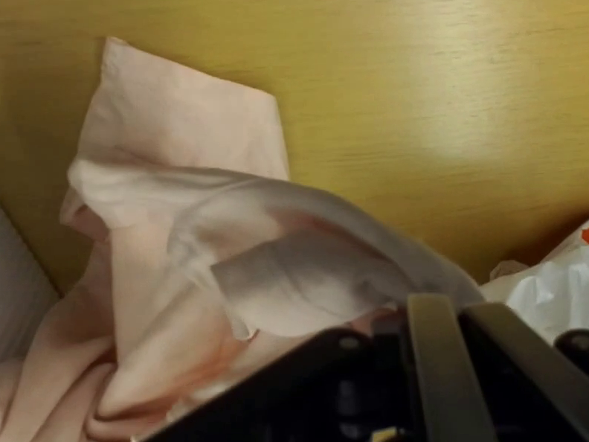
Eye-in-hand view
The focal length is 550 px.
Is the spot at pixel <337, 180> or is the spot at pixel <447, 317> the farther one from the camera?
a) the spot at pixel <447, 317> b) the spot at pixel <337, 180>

b

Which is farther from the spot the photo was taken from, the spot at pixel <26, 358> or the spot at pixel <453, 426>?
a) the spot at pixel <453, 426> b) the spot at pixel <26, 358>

b

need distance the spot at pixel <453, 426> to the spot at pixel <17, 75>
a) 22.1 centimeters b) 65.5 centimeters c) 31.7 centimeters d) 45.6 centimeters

c

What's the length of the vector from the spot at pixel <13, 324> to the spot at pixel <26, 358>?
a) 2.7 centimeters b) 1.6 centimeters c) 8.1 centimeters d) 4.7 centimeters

a

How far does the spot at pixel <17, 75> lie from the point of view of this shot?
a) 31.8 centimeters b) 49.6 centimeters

a

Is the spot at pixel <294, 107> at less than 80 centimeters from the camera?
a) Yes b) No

a

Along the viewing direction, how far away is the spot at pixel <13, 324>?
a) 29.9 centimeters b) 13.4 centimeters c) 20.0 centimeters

a

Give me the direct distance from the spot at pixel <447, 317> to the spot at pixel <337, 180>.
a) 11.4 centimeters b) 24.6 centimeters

b

